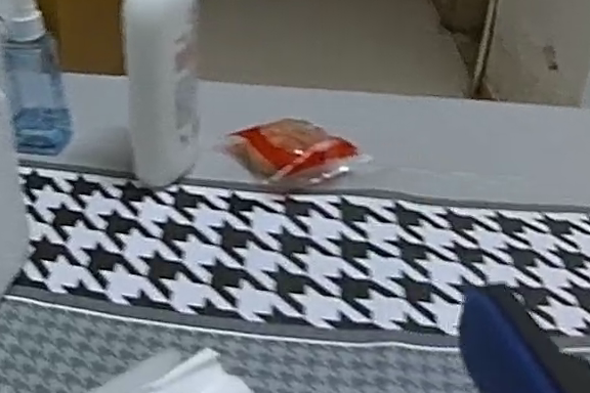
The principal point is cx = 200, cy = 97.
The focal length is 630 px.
(1) Could you estimate the x, y, z coordinates of the red packet relative to the camera? I'd like them in mm, and the axes are x right, y down, z forward.
Solution: (59, 28, 421)
